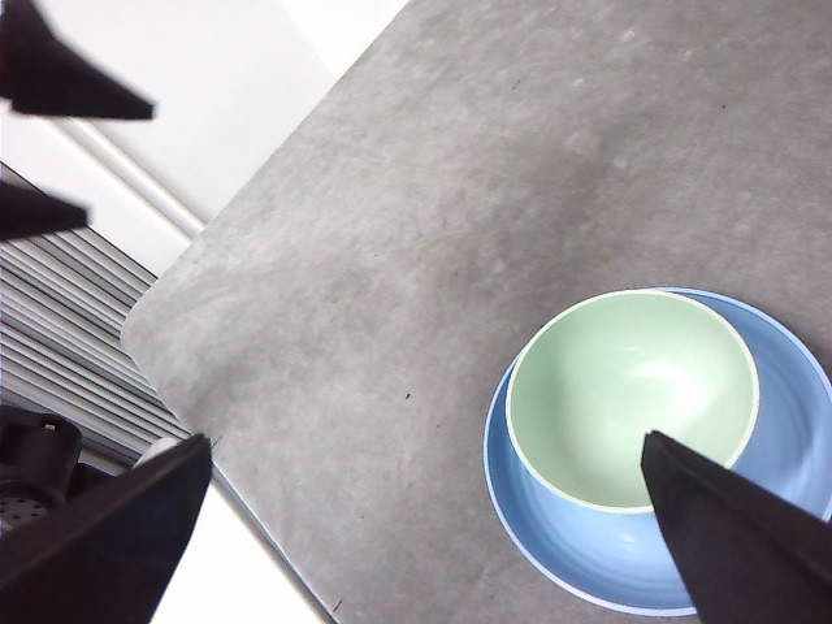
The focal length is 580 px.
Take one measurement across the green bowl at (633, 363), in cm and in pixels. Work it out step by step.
Physical size ≈ 13.2 cm
Edges: (521, 459), (738, 337)
Apparent size = sqrt((738 - 521)^2 + (459 - 337)^2) = 249 px
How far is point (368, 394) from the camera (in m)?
0.49
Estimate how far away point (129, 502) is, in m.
0.09
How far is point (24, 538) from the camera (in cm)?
8.1
